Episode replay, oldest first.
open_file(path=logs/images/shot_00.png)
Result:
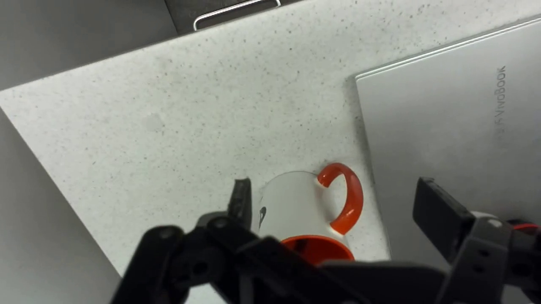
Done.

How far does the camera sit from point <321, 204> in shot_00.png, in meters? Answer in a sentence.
The distance between the lens and point <321, 204> in shot_00.png is 0.280 meters.
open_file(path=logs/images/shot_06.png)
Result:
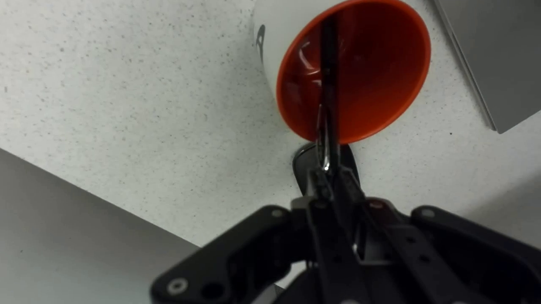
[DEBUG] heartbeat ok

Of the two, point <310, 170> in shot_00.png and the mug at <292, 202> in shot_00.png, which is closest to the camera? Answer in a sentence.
Depth-wise, of point <310, 170> in shot_00.png and the mug at <292, 202> in shot_00.png, the nearer is the mug at <292, 202> in shot_00.png.
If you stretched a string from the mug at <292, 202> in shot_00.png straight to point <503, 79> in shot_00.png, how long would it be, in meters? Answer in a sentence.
The Euclidean distance from the mug at <292, 202> in shot_00.png to point <503, 79> in shot_00.png measures 0.209 meters.
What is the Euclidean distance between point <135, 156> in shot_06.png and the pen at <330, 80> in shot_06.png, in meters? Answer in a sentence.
As the crow flies, point <135, 156> in shot_06.png to the pen at <330, 80> in shot_06.png is 0.194 meters.
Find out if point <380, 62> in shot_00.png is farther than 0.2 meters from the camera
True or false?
True.
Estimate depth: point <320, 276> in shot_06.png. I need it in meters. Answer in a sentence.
The camera depth at point <320, 276> in shot_06.png is 0.081 meters.
